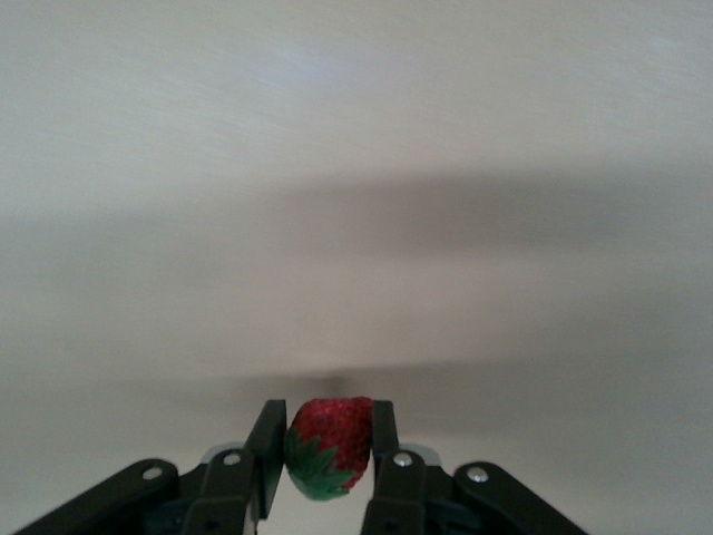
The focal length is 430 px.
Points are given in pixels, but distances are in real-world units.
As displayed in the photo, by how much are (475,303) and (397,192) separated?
2.17 inches

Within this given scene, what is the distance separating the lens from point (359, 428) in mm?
142

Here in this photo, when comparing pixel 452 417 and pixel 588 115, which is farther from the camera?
pixel 452 417

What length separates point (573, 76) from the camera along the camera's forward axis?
150 mm

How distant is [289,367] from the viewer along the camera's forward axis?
0.186m

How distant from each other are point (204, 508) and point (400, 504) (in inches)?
1.67

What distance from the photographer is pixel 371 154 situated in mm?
161

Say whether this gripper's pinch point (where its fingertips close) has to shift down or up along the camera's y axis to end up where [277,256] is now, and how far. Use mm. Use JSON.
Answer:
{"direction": "up", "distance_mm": 65}

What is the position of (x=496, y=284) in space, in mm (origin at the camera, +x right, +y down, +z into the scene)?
(55, 6, 172)

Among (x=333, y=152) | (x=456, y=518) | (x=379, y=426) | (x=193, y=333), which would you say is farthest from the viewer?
(x=193, y=333)

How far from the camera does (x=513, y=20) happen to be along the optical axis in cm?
14.6

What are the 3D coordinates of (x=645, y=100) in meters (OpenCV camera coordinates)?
(0.101, -0.059, 0.151)

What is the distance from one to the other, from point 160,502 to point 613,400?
6.90 inches

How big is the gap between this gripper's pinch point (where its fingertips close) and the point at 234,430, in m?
0.058

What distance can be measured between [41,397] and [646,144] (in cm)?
27.5

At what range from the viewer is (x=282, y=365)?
0.186 m

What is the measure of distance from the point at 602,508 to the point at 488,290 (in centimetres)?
12.1

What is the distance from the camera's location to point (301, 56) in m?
0.153

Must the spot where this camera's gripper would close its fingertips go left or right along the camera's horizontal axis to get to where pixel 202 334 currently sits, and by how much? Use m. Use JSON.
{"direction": "left", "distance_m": 0.057}

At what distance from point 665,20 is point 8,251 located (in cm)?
26.3

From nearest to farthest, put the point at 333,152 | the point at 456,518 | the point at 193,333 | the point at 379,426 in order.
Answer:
the point at 456,518
the point at 379,426
the point at 333,152
the point at 193,333

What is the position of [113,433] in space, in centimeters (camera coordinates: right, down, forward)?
(-11.6, 7.7, 20.1)

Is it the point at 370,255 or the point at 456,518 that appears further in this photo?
the point at 370,255

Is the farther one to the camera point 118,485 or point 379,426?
point 379,426

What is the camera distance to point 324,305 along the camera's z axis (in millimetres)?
178

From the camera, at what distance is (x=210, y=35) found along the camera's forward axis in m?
0.153

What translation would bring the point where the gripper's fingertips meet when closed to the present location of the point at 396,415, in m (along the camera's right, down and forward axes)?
(0.027, 0.004, 0.025)
